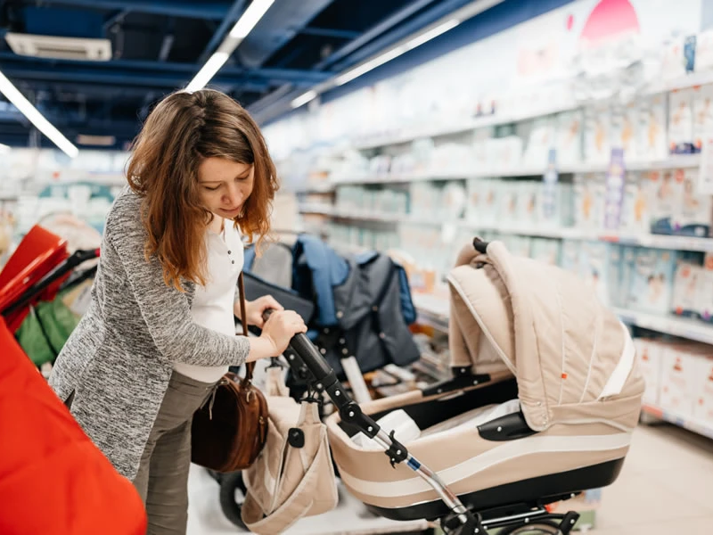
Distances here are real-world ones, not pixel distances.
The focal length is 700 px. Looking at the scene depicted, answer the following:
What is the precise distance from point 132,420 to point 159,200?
53cm

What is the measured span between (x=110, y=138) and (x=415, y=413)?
20646 mm

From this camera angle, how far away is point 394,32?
8.96 metres

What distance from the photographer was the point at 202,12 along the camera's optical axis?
27.4 ft

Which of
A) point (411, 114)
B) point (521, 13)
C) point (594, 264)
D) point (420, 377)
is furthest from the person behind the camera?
point (411, 114)

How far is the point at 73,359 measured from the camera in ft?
5.48

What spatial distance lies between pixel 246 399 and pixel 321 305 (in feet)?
3.01

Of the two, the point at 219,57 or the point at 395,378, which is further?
the point at 219,57

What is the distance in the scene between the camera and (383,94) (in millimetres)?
9119

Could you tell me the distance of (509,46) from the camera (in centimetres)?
631

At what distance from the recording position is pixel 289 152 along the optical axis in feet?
45.4

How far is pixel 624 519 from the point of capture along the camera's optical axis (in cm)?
291

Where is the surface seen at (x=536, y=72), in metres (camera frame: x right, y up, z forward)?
(1.49, 1.61, 5.71)

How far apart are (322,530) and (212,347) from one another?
4.16 ft

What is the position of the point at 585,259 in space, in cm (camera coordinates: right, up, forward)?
(152, 5, 459)

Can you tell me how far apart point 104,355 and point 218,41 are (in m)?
9.21

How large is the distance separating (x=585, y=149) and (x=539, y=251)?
84cm

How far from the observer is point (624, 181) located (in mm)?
4269

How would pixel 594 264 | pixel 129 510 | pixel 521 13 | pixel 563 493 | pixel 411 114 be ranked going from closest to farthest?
pixel 129 510
pixel 563 493
pixel 594 264
pixel 521 13
pixel 411 114

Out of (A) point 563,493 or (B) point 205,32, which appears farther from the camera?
(B) point 205,32

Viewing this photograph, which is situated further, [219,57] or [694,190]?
[219,57]

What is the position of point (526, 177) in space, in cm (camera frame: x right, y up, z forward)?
(140, 74, 571)

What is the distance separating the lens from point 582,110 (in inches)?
184
